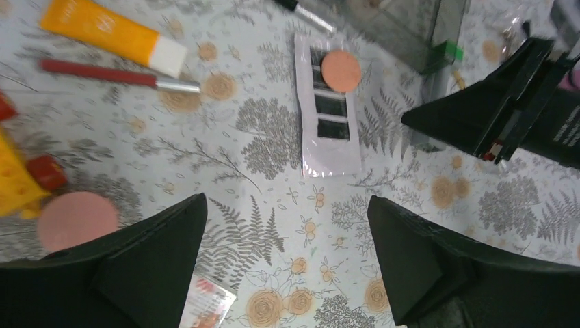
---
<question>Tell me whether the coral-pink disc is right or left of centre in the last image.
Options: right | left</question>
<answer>left</answer>
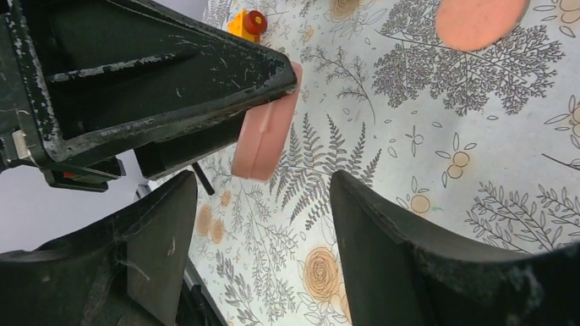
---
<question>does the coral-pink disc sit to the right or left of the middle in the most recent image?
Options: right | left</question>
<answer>right</answer>
